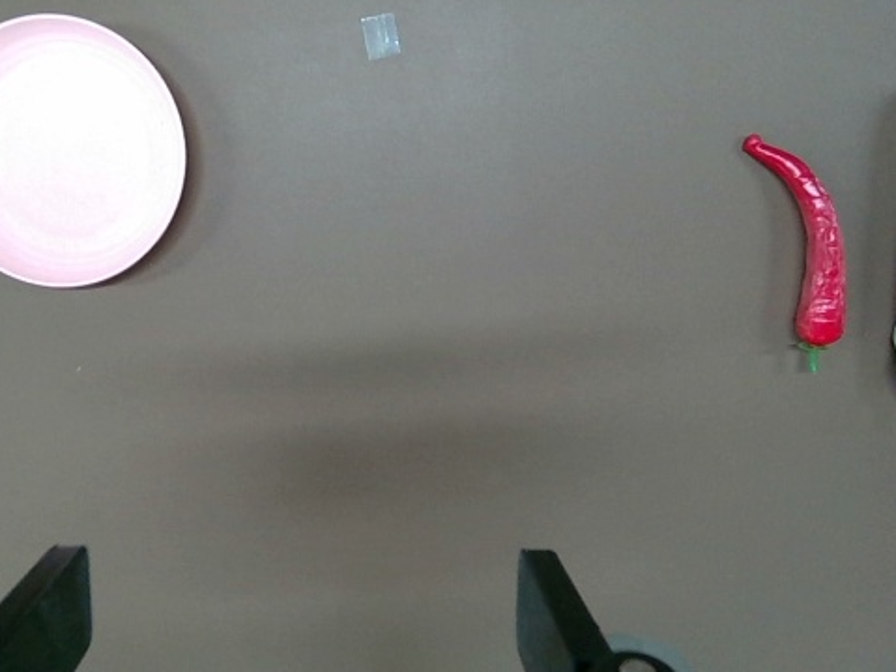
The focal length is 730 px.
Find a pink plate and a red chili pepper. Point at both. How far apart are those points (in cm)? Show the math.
Pink plate: at (53, 122), depth: about 54.7 cm
Red chili pepper: at (822, 300), depth: about 51.4 cm
Offset in the image plane: about 57.8 cm
Depth offset = 54.7 - 51.4 = 3.3 cm
Total distance = sqrt(offset in the image plane^2 + depth offset^2) = sqrt(57.8^2 + 3.3^2) = 57.9 cm
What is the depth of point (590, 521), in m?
0.57
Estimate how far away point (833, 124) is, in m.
0.52
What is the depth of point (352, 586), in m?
0.59
